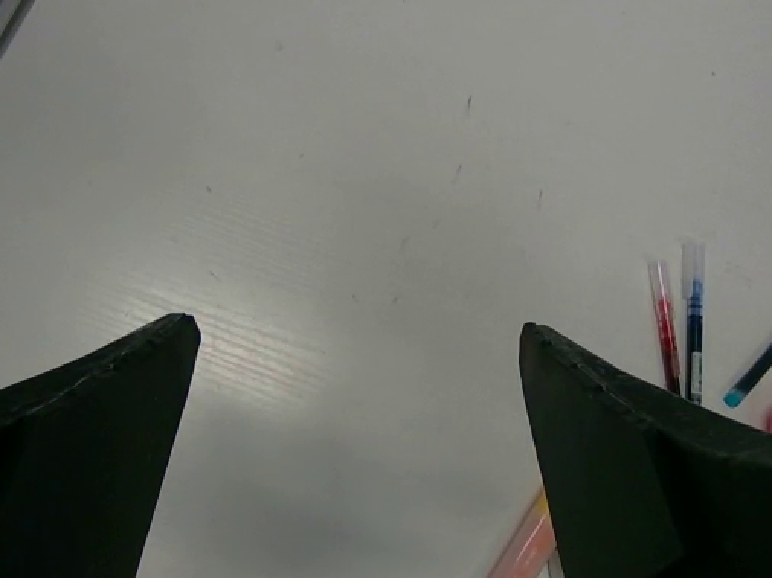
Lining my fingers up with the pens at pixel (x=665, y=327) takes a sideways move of 21 cm right.
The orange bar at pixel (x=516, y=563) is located 29 cm from the end effector's fingertips.
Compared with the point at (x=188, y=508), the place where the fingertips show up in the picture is higher.
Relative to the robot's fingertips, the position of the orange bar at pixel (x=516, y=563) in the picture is lower.
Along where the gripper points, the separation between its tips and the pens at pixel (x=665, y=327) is 16 cm.
